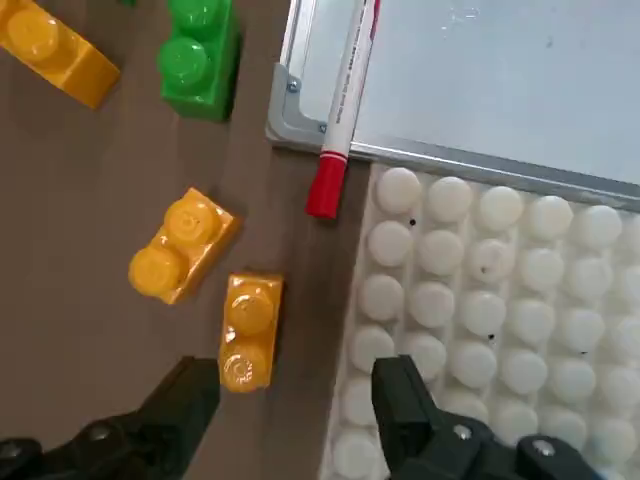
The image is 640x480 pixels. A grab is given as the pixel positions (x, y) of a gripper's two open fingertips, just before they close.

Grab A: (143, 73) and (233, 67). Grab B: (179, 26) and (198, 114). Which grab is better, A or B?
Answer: A

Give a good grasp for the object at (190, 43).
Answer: [[151, 94], [227, 47]]

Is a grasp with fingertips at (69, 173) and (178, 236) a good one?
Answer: No

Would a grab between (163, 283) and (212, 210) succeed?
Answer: No

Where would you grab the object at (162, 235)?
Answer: [[151, 222], [224, 271]]

